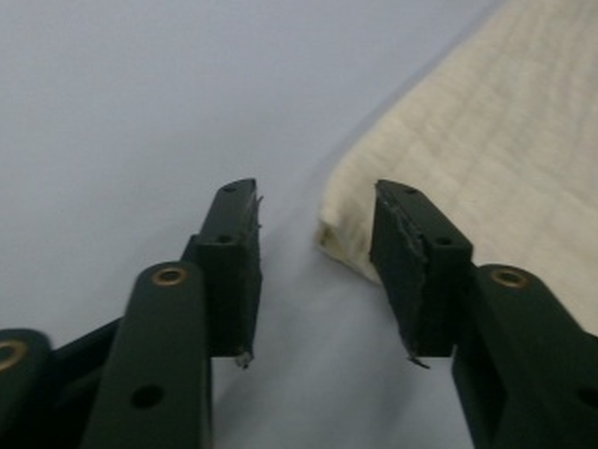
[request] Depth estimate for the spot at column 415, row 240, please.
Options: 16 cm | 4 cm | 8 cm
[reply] 8 cm
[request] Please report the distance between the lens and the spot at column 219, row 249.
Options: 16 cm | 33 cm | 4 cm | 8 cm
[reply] 8 cm
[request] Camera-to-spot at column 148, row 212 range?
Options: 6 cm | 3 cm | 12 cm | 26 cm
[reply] 12 cm
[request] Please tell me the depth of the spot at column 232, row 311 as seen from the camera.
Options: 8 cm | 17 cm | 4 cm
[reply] 8 cm
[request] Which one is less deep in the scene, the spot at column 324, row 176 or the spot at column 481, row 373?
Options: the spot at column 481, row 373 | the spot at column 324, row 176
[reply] the spot at column 481, row 373
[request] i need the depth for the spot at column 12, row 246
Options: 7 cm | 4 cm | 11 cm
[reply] 11 cm
